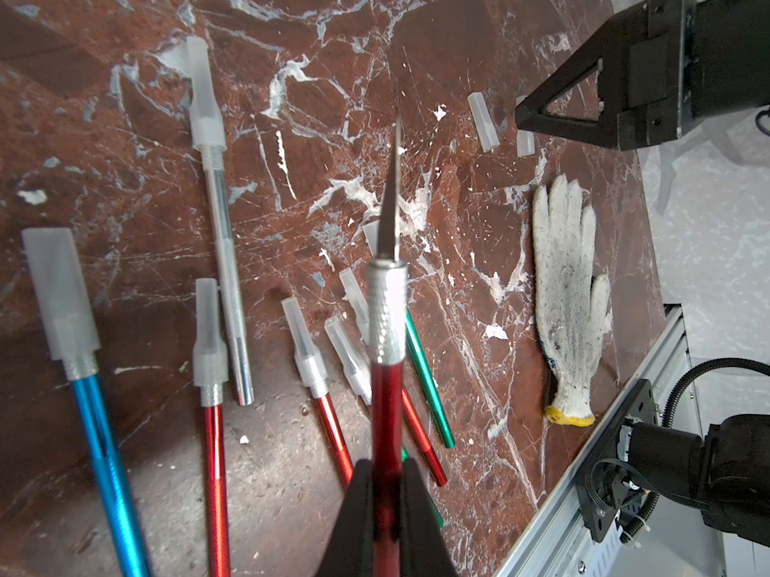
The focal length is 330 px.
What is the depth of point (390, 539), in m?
0.079
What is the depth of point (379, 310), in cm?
6.7
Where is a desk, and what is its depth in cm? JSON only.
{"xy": [72, 127], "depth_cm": 11.8}
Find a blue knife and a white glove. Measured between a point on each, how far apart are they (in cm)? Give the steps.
Blue knife: at (98, 429), depth ≈ 11.2 cm
White glove: at (568, 284), depth ≈ 31.6 cm
Gap across the image ≈ 28.0 cm
Depth gap = 31.6 - 11.2 = 20.4 cm
Distance = sqrt(gap across the image^2 + depth gap^2) = sqrt(28.0^2 + 20.4^2) = 34.6 cm
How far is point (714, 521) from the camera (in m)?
0.285
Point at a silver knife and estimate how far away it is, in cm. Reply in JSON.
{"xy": [228, 284], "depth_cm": 13.9}
